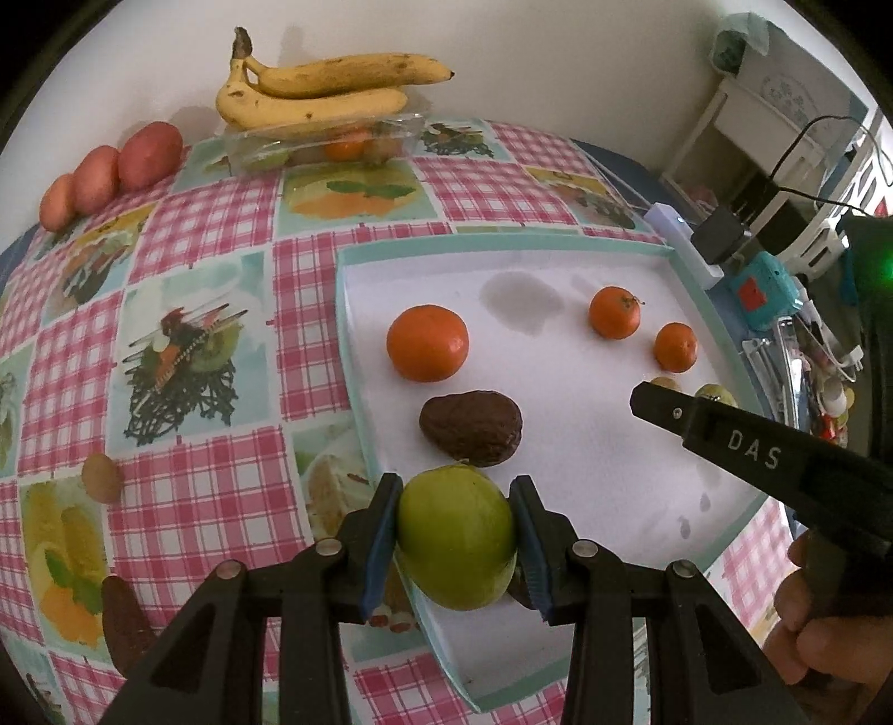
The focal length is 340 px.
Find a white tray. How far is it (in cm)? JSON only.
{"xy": [624, 479], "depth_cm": 17.8}
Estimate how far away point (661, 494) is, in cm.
18.0
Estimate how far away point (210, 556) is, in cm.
11.7
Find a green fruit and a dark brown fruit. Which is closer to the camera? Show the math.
Green fruit: at (454, 517), depth ≈ 9.2 cm
Dark brown fruit: at (475, 426), depth ≈ 14.3 cm
Comparison: 9.2 < 14.3
Answer: green fruit
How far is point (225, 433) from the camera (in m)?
0.143
